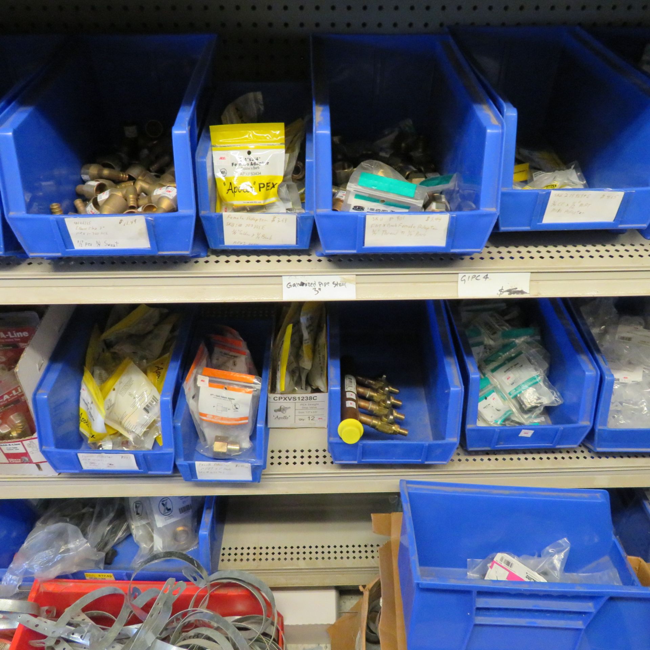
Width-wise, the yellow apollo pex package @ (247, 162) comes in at 97mm.
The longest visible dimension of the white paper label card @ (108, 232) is 90mm.
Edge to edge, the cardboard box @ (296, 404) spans 87mm.
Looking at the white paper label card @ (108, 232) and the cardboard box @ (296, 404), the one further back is the cardboard box.
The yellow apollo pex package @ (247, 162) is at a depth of 889mm.
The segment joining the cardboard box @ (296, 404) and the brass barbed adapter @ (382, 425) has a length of 132mm.
